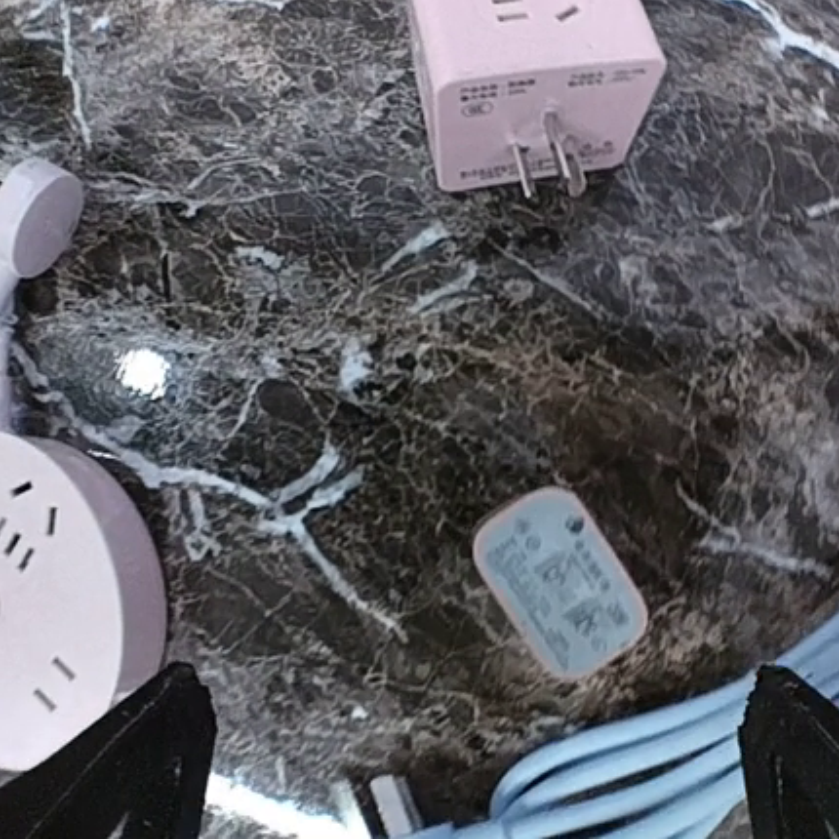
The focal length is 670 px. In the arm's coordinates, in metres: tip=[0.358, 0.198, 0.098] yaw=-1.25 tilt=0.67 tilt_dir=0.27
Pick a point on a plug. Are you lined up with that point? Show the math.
Plug: pixel (537, 49)
Going straight down, the gripper lands at: (467, 628)
Offset right in the picture ~ 0.014 m
Offset up in the picture ~ 0.139 m
Picture right, in the arm's axes = (cos(yaw), sin(yaw)) = (cos(-1.25), sin(-1.25)) = (0.315, -0.949)
Picture up, in the arm's axes = (-sin(yaw), cos(yaw)) = (0.949, 0.315)
Move = offset right * picture right + offset up * picture up = 0.014 * (0.315, -0.949) + 0.139 * (0.949, 0.315) = (0.136, 0.030) m
New position = tip + move = (0.358, 0.198) + (0.136, 0.030) = (0.494, 0.228) m
Distance to move = sqrt(0.136**2 + 0.030**2) = 0.139 m
Lined up (within 0.02 m)? 0.139 >= 0.02, so no
